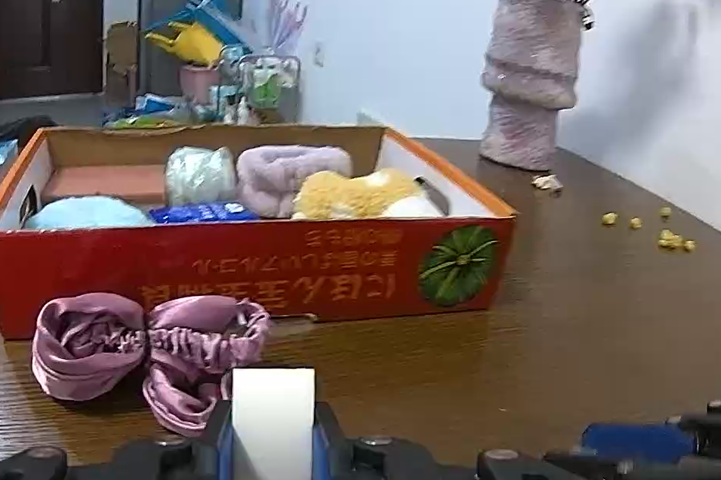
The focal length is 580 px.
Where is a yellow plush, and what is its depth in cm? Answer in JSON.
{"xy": [382, 195], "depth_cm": 42.0}
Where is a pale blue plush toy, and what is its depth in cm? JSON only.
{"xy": [73, 213], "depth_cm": 38.2}
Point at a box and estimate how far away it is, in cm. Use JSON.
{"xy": [377, 268], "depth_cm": 34.3}
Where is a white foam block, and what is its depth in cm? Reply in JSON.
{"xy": [274, 400], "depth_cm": 13.3}
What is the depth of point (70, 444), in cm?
25.0
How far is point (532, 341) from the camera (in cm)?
35.3
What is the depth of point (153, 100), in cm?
289.5
